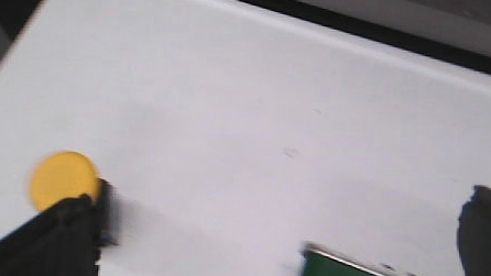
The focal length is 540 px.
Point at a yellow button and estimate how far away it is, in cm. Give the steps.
Position in the image: (64, 178)
Edges: (27, 183), (98, 175)
Size in pixels = √((98 − 27)² + (183 − 175)²) = 71 px
Real size ≈ 3.6 cm
Depth = focal length × real size ÷ size in pixels = 540 × 3.6 ÷ 71 = 27.4 cm
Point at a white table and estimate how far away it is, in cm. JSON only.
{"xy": [255, 120], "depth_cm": 39.8}
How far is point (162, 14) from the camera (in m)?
0.444
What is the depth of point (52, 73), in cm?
41.2
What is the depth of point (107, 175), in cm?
37.1
